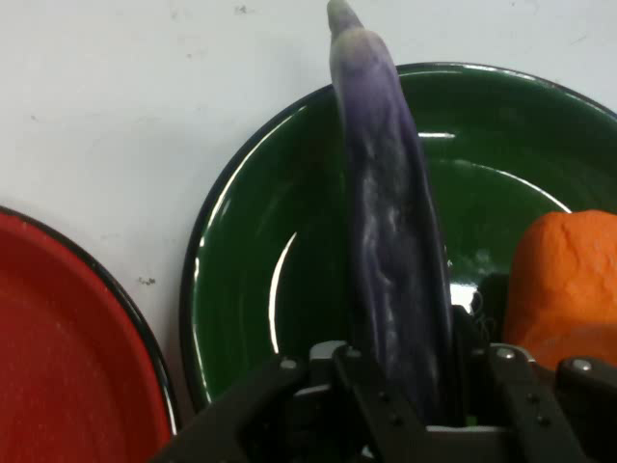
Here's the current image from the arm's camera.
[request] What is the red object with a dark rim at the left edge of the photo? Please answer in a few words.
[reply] A red plate or shallow bowl
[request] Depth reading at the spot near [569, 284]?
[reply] 19.3 cm
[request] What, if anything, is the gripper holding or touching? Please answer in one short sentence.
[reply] The gripper appears to be holding a long purple eggplant.
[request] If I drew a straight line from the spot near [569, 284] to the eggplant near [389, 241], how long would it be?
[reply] 6.8 cm
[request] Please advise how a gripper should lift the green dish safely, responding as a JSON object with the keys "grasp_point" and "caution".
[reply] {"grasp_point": "the dark outer rim", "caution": "Keep the dish level so that its contents do not roll out, and grip firmly because the surface is glossy."}
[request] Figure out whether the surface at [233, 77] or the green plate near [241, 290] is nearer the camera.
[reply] the green plate near [241, 290]
